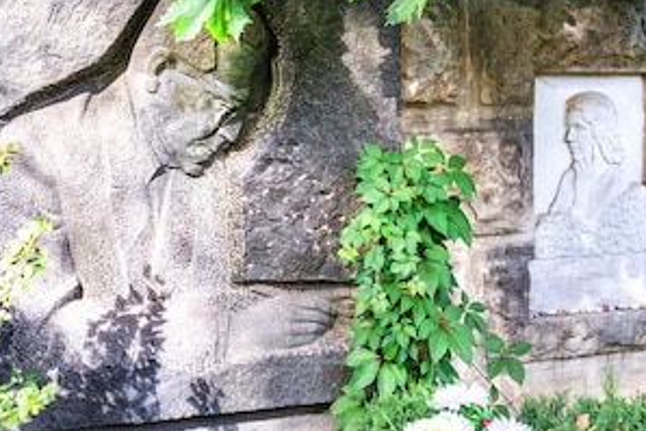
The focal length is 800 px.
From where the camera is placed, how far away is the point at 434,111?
238cm

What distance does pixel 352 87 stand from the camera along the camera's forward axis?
2.25 meters

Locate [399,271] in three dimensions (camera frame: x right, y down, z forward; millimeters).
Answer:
(200, 147, 2102)

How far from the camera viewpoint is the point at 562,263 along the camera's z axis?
2.55m

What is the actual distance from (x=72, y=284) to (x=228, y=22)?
0.83 meters

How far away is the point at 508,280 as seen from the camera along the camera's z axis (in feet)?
8.07

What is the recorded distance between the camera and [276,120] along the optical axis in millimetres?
2210

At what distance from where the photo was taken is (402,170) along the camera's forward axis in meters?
2.18

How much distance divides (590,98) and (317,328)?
3.75ft

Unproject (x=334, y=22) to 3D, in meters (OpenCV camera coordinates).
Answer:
(0.03, -0.53, 2.22)

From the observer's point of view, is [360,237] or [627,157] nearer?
[360,237]

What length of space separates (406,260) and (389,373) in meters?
0.30

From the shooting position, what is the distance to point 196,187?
2172 mm

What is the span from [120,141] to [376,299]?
80 cm

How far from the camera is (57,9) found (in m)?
2.05

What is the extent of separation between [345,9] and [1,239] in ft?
3.63

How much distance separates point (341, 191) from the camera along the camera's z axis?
7.40ft

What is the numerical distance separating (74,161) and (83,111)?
134mm

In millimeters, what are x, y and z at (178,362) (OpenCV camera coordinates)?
(-390, 398, 2161)

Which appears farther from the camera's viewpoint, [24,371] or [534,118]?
[534,118]

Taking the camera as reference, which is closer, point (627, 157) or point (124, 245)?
point (124, 245)
